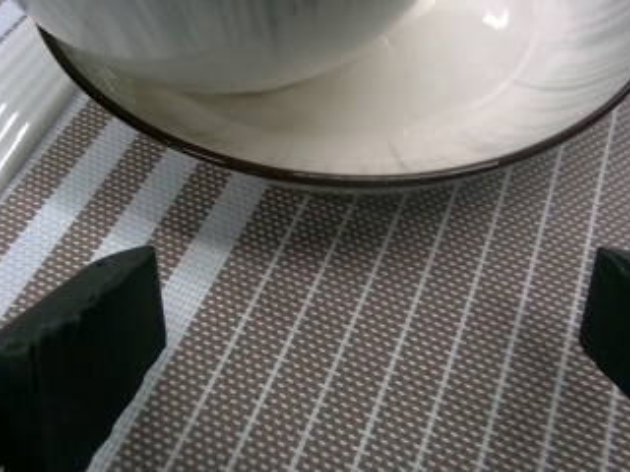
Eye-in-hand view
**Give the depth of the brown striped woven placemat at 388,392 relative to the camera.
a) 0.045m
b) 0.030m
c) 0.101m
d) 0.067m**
c

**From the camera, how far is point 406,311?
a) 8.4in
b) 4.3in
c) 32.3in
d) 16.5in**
b

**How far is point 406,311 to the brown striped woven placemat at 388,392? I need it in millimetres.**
20mm

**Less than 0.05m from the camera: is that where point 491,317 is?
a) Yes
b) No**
b

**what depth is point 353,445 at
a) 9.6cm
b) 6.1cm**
a

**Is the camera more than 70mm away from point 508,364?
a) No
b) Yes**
b

